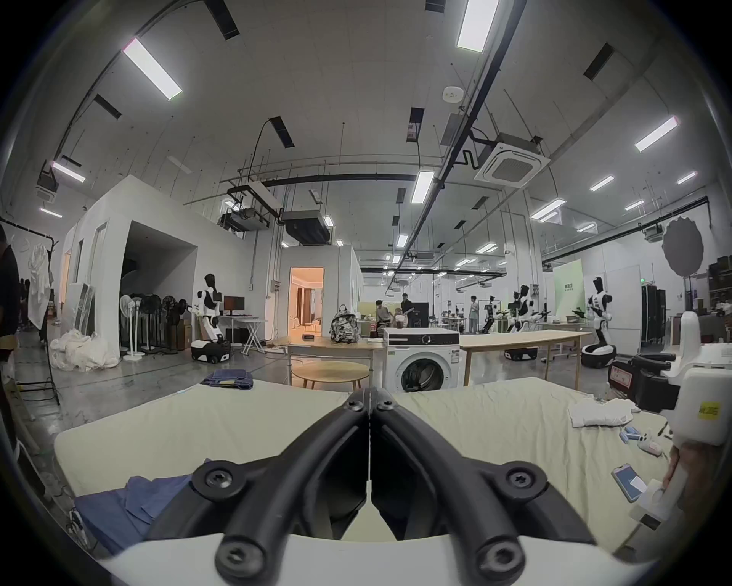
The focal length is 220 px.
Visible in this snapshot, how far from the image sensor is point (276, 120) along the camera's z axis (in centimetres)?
382.2

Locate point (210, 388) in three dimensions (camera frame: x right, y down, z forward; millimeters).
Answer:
(-773, 474, 831)

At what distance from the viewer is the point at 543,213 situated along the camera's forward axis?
13.101 ft

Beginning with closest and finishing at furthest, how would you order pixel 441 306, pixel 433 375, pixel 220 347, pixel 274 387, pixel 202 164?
pixel 274 387 → pixel 433 375 → pixel 220 347 → pixel 202 164 → pixel 441 306

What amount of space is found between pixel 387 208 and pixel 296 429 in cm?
893.7

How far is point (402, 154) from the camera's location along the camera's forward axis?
16.683 ft

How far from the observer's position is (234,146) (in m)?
4.452

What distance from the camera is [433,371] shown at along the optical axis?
164.3 centimetres

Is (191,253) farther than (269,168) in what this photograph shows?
No

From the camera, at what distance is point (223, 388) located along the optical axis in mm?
881

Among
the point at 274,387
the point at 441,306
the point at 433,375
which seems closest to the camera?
the point at 274,387

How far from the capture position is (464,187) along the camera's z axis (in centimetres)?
654.5

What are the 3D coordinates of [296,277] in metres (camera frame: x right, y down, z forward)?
(-2.373, -0.559, 7.113)

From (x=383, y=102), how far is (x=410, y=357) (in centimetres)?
496.7

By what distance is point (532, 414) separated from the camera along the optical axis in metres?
0.638

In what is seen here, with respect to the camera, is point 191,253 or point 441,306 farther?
point 441,306

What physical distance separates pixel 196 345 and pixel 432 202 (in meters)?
5.890

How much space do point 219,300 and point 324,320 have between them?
3.596 metres

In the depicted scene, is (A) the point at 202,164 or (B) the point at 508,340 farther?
(A) the point at 202,164

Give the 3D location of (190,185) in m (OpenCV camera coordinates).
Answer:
(-6.297, -3.846, 5.434)

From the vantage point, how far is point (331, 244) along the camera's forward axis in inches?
277.82

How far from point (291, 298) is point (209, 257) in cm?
298.6

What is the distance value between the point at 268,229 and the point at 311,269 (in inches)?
75.06
